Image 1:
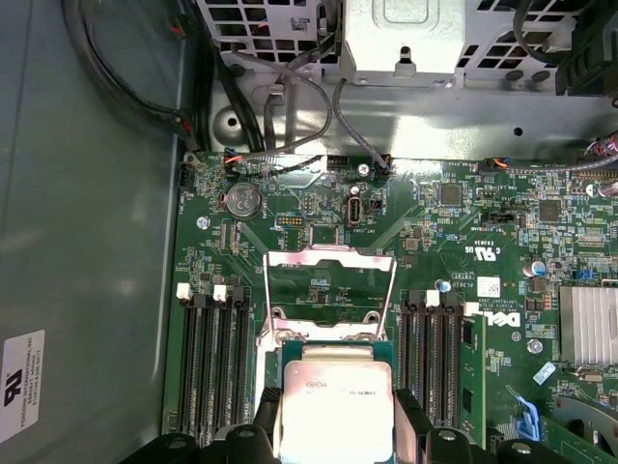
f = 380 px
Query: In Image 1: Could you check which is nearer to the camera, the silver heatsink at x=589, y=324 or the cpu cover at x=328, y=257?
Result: The cpu cover.
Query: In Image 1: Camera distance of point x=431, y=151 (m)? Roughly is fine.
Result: 0.24 metres.
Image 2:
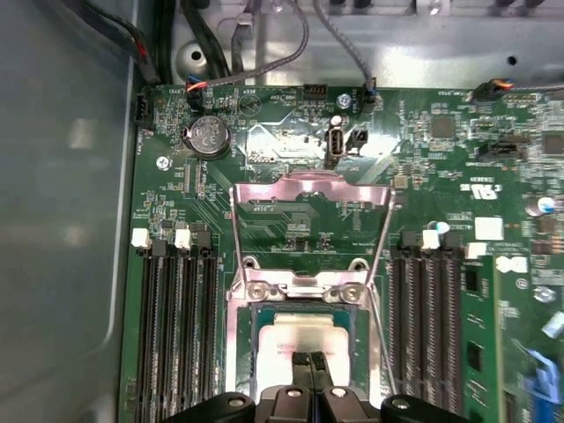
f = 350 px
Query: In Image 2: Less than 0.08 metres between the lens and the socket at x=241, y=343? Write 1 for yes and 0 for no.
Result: 0
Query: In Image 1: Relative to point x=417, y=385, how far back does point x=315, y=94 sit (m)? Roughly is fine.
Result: 0.04 metres.
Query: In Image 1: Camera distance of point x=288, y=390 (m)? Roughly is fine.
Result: 0.15 metres.
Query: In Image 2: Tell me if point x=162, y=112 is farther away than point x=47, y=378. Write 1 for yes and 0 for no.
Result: 1
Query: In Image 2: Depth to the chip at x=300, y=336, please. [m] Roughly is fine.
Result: 0.17 metres.
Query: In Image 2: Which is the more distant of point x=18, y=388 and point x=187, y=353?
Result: Point x=187, y=353.
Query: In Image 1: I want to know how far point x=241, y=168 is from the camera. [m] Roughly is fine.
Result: 0.23 metres.
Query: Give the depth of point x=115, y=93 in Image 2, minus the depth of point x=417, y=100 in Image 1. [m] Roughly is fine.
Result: -0.08 metres.
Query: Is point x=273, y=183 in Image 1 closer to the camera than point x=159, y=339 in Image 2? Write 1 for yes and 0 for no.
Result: 0
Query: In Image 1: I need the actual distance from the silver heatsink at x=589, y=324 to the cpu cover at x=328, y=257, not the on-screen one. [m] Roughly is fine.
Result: 0.15 metres.
